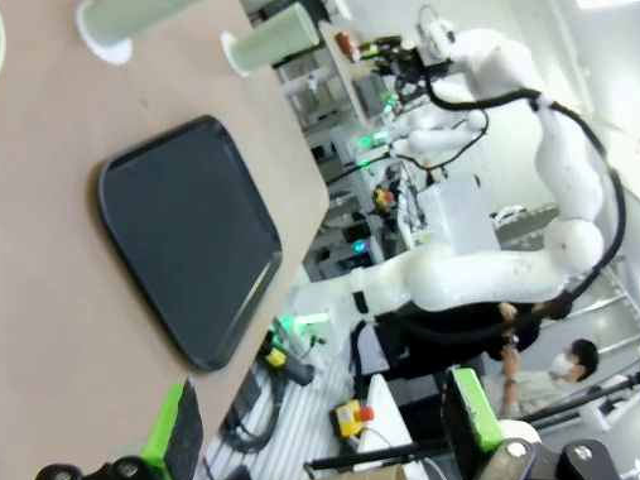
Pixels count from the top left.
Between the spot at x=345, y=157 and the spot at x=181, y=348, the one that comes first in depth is the spot at x=181, y=348.
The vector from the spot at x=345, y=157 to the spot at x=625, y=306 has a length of 3.0m.
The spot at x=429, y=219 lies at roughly 2.5m from the camera.
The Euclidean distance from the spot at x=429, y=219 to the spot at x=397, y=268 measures 1.6m.
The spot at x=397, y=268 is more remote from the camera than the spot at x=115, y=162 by 0.6m.
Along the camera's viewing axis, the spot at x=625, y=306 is 3.5m out.
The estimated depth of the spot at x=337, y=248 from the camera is 2.7m.
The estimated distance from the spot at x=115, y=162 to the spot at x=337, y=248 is 2.3m.
